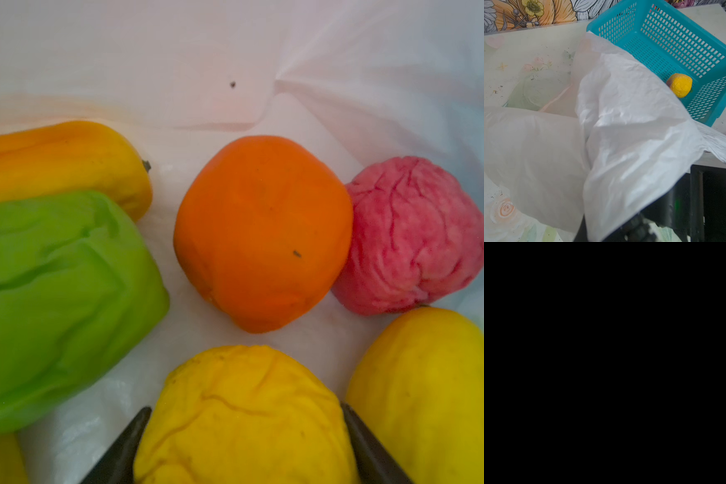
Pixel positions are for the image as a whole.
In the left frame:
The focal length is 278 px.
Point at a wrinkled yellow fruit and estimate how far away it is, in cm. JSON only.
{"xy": [242, 429], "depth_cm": 6.5}
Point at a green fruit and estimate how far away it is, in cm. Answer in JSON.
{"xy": [19, 301], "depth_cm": 7.6}
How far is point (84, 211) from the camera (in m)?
0.092
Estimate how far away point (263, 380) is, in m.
0.073
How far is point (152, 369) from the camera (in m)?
0.127
